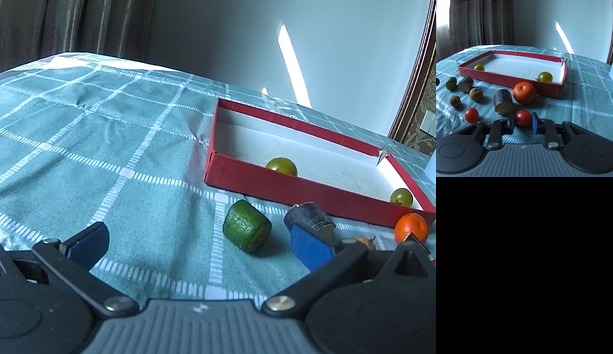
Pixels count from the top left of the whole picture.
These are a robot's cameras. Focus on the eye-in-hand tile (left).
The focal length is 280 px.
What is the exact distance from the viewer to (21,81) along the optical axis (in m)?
0.35

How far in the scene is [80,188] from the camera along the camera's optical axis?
0.666ft

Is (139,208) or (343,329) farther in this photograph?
(139,208)

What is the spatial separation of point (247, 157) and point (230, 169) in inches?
3.55

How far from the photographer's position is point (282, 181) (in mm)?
251

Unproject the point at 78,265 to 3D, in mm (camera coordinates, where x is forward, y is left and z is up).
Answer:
(76, 44, -29)

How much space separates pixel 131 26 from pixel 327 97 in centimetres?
95.3

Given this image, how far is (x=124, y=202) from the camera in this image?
0.21 meters

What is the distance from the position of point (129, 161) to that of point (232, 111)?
20.2 centimetres

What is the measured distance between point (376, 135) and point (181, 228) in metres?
0.72

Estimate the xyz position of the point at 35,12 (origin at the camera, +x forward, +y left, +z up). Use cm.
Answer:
(59.4, 55.3, 49.9)

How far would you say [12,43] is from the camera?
1.998 feet

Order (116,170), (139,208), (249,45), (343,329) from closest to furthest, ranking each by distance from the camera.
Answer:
(343,329) < (139,208) < (116,170) < (249,45)

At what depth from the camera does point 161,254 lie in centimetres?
17.5

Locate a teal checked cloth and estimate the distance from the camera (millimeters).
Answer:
(60, 145), 242 millimeters

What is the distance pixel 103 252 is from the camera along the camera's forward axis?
0.12 metres

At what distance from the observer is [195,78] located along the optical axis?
629 millimetres

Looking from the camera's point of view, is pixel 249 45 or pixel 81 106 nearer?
pixel 81 106
